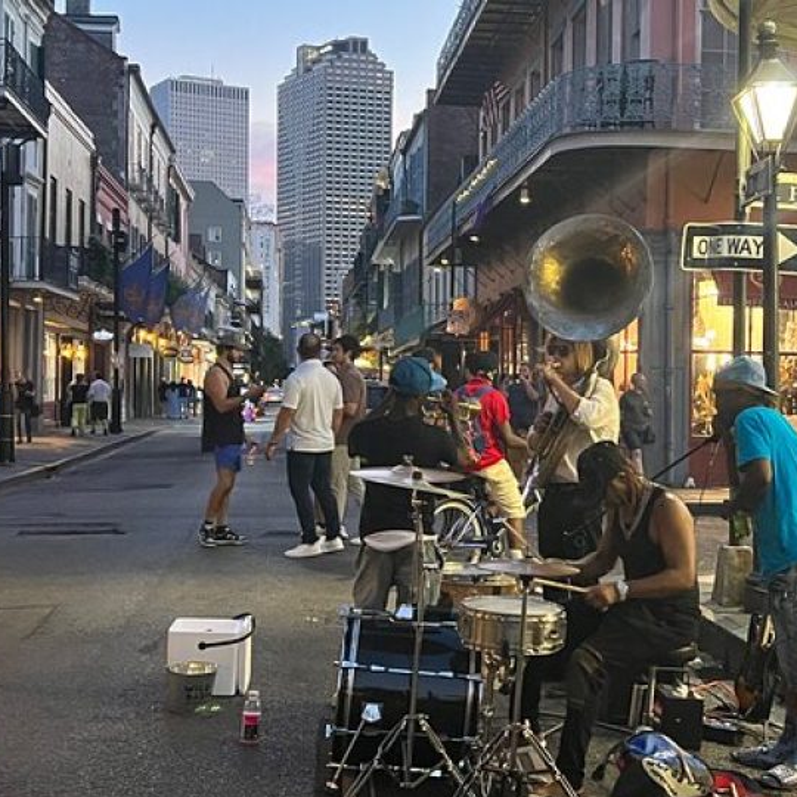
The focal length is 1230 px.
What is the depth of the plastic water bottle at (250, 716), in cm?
553.5
